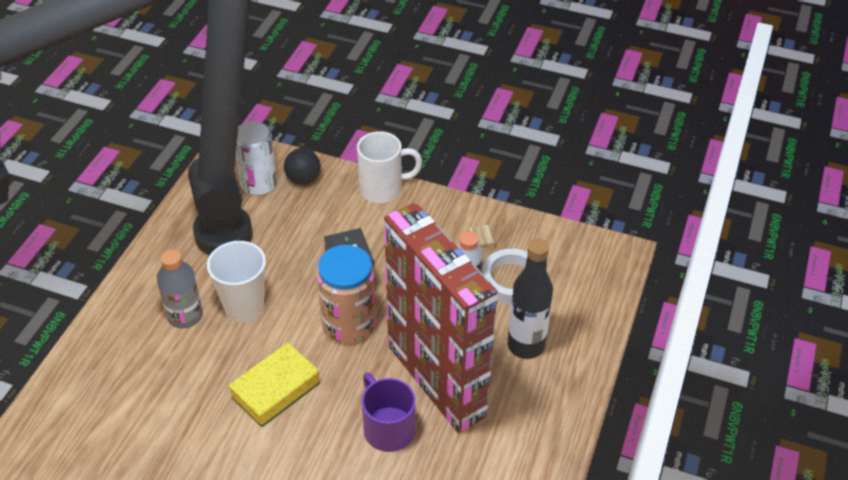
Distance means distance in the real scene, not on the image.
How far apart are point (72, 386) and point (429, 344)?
559 mm

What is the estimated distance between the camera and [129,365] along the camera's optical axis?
66.20 inches

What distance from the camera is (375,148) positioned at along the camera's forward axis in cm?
192.1

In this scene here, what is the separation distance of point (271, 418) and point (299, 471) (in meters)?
0.098

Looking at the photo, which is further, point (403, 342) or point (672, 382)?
point (403, 342)

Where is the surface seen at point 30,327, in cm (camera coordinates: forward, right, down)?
(271.3, -98.3, 21.8)

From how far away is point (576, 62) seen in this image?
3.436 meters

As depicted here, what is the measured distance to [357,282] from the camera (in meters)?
1.608

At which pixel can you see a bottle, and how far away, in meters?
(179, 291), 1.664 meters

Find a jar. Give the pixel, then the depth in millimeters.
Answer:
[346,294], 1615 millimeters

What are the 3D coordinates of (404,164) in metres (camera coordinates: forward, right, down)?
(3.118, -0.056, -0.217)

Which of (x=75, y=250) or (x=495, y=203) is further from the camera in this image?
(x=75, y=250)

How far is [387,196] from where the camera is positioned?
191.2cm

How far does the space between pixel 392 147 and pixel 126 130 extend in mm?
1545

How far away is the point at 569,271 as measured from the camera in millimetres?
1817

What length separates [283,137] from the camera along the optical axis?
125.63 inches

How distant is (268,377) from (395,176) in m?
0.451

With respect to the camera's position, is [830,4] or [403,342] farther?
[830,4]

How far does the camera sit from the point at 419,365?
162.0cm
